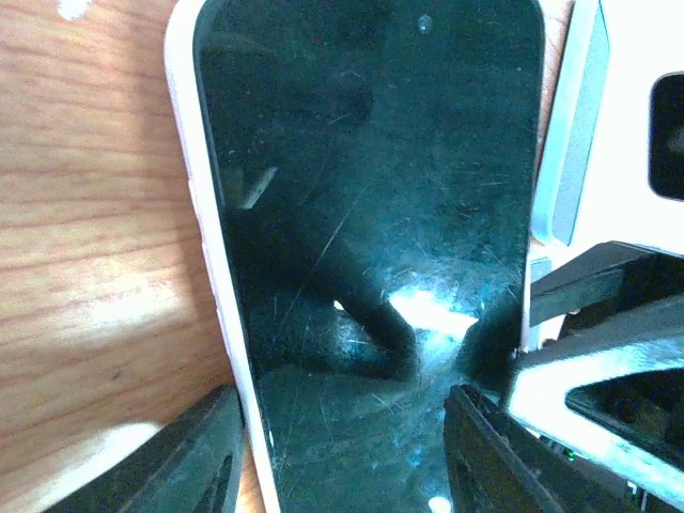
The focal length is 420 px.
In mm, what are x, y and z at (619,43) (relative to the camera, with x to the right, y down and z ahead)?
(246, -188, 363)

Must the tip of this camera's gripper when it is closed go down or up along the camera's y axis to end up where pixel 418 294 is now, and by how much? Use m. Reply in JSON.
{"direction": "up", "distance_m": 0.026}

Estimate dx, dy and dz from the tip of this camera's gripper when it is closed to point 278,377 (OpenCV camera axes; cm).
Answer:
(-1.5, -0.8, -0.3)

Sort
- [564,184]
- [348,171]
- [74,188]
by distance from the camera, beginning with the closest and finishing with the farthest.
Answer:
[74,188]
[348,171]
[564,184]

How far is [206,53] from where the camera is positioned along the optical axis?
0.070 meters

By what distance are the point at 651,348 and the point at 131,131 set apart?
0.121m

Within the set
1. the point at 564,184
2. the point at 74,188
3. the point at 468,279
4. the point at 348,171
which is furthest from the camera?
the point at 564,184

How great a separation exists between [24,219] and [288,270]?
0.045 m

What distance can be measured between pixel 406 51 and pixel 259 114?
3.3 cm

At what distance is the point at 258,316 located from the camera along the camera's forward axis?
8.6 centimetres

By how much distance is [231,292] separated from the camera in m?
0.082

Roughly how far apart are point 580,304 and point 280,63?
0.118 m

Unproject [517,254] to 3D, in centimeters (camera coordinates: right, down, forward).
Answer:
(4.8, -0.1, 11.2)

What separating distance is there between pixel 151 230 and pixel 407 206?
53 mm

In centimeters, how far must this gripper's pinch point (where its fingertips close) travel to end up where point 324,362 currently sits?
1.2

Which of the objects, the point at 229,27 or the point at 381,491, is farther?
the point at 381,491

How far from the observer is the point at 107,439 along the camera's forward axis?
7.6cm

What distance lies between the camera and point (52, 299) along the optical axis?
66 millimetres

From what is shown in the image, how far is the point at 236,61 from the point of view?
2.84 inches

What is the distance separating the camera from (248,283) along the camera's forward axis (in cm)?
8.3

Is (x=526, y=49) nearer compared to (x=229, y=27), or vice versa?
(x=229, y=27)

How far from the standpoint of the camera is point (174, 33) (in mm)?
68

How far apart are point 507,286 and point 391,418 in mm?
47

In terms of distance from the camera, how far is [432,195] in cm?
9.5

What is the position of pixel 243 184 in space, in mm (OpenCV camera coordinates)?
(-18, -14, 78)

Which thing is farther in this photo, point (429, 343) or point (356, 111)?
point (429, 343)

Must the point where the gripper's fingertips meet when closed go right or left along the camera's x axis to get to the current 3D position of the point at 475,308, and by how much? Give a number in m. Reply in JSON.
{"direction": "right", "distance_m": 0.035}
